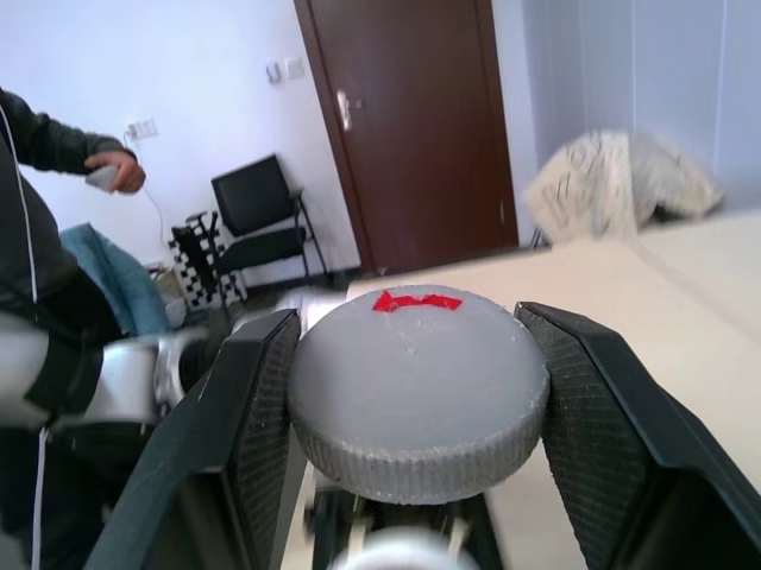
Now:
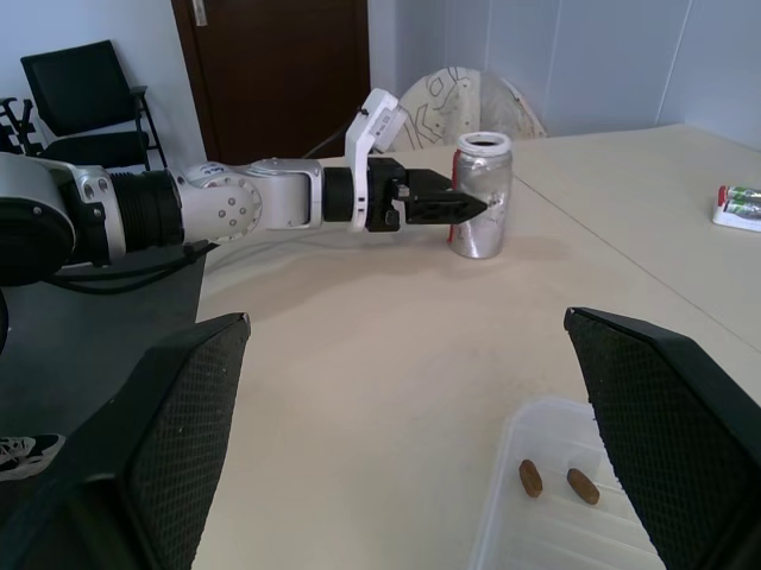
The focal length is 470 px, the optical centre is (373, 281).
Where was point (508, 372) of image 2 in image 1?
out of view
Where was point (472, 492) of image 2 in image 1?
out of view
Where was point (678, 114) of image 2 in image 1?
out of view
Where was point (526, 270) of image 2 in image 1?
hidden
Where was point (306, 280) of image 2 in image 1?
hidden
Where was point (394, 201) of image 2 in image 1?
moved
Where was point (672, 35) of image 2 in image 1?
out of view
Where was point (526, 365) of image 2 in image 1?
out of view
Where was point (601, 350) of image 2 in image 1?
on the gripper
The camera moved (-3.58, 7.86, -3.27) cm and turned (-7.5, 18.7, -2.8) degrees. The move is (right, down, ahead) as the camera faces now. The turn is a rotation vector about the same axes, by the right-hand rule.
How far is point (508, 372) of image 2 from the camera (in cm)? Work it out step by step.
Match in image 1: out of view, so can't triangulate
Depth by eye: about 31.6 cm
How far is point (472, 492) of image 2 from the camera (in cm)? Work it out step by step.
Match in image 1: out of view, so can't triangulate
Depth by eye: about 24.1 cm
